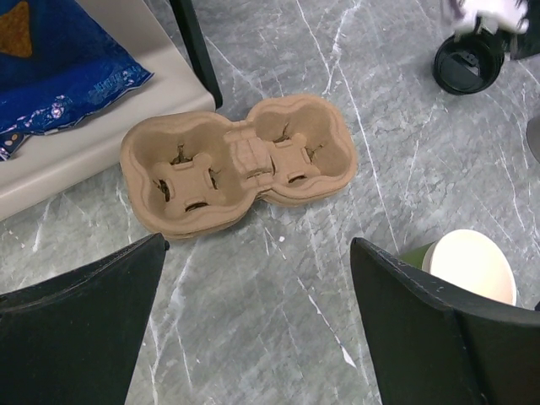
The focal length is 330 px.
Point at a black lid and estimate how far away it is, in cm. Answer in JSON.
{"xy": [467, 63], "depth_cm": 49.3}
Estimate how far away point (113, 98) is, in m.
0.286
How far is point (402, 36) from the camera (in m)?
0.502
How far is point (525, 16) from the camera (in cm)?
32.0
